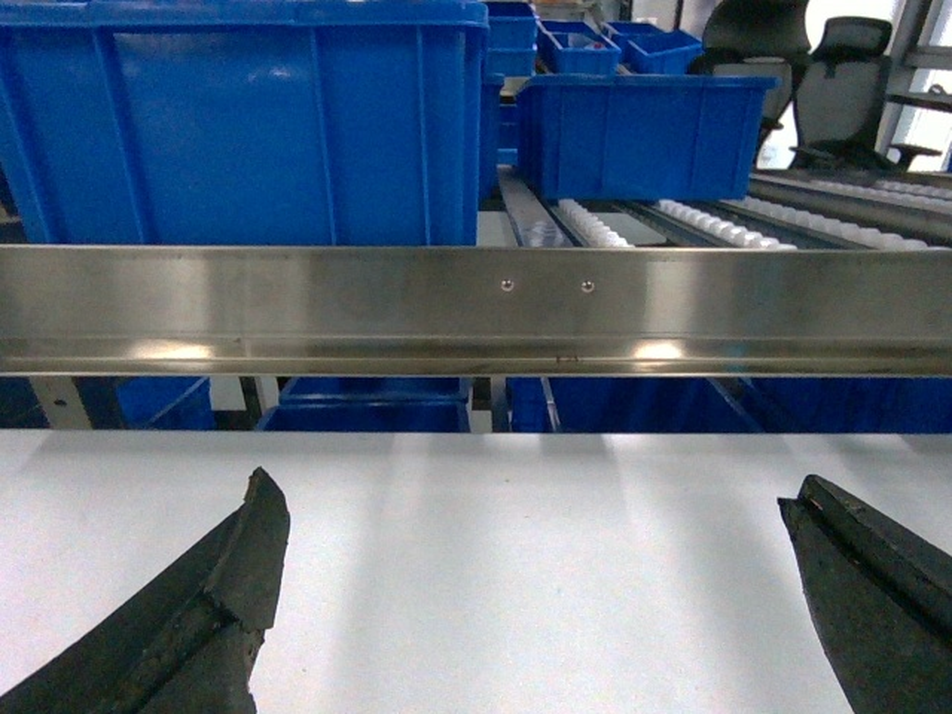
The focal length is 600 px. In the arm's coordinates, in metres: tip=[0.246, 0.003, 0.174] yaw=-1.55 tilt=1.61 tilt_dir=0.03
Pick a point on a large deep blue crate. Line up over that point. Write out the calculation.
Large deep blue crate: pixel (237, 133)
Spot straight below the gripper: below the picture
Gap right in the picture ~ -0.174 m
Gap up in the picture ~ 0.346 m
Picture right, in the arm's axes = (cos(yaw), sin(yaw)) = (cos(-1.55), sin(-1.55)) = (0.021, -1.000)
Picture up, in the arm's axes = (-sin(yaw), cos(yaw)) = (1.000, 0.021)
Move = gap right * picture right + gap up * picture up = -0.174 * (0.021, -1.000) + 0.346 * (1.000, 0.021) = (0.342, 0.181) m
Goal = tip + move = (0.246, 0.003) + (0.342, 0.181) = (0.588, 0.184) m
Distance to move = sqrt(0.342**2 + 0.181**2) = 0.387 m
Lined up to begin with (within 0.02 m)? 0.387 >= 0.02, so no
